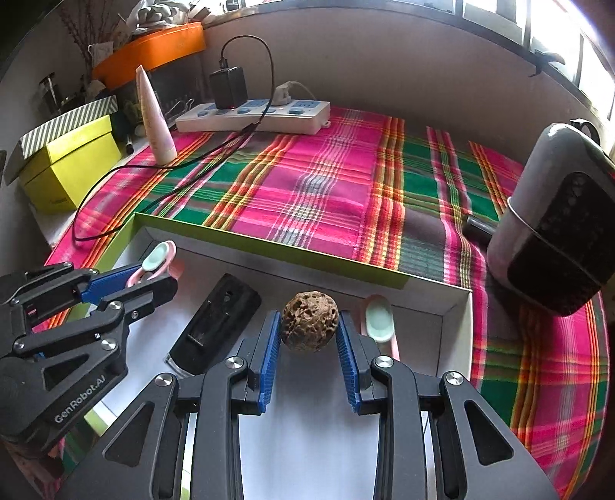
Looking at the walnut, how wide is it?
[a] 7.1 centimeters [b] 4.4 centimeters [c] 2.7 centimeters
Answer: c
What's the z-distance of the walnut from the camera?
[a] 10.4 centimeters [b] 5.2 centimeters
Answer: a
